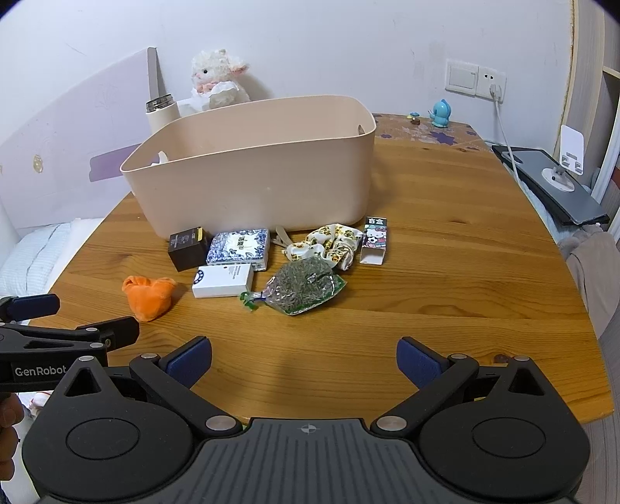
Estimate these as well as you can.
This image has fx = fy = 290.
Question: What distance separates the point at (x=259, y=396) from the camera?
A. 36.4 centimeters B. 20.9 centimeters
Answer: B

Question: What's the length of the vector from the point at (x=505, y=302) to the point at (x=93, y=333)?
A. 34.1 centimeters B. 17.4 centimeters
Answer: A

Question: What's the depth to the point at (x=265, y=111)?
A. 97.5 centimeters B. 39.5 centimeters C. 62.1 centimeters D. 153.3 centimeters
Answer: B

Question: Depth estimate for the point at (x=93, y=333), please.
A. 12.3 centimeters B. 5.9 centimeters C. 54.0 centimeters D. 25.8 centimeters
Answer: A

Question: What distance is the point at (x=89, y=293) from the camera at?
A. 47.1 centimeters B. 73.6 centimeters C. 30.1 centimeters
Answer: C

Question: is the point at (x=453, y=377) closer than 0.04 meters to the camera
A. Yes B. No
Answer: B

